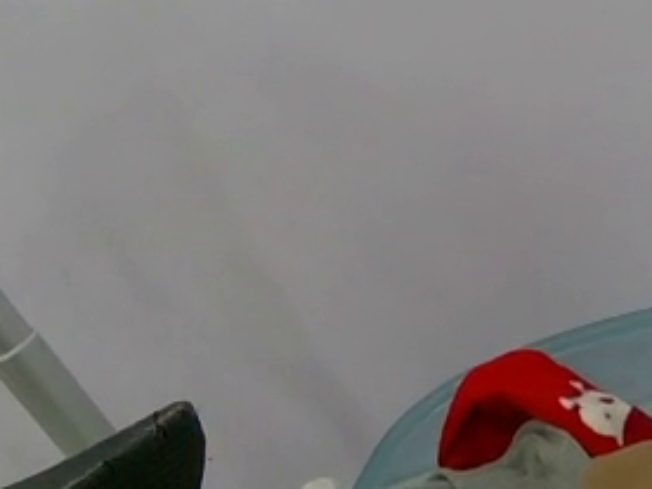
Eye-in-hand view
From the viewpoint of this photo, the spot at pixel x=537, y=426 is 0.50 meters away.
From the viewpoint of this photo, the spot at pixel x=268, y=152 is 0.62 meters away.
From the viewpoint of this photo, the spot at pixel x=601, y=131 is 0.57 meters away.
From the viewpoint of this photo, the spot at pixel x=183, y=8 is 0.60 meters away.
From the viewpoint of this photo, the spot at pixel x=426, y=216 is 0.62 meters away.
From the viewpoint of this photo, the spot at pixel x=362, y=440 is 0.69 meters away.
